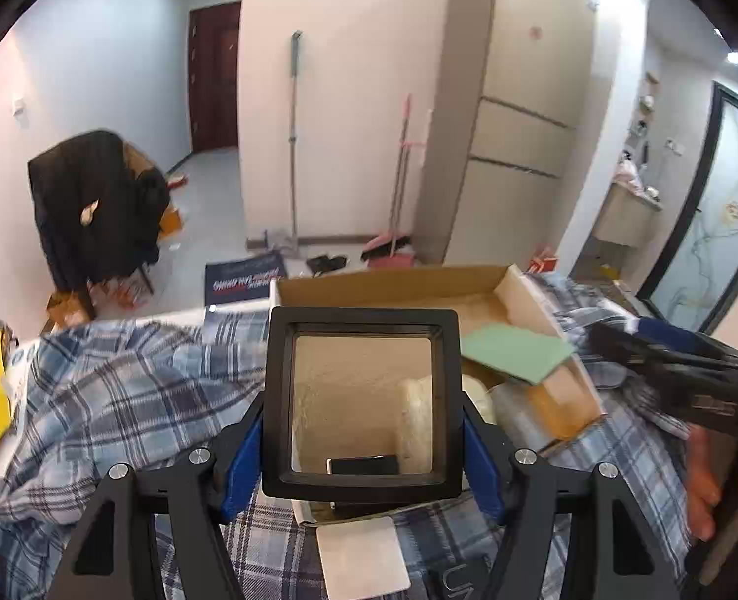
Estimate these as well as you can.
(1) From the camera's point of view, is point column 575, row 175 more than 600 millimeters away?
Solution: yep
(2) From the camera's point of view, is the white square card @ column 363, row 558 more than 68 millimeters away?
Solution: yep
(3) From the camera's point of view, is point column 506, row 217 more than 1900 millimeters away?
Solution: nope
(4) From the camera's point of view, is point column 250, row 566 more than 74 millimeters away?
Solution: yep
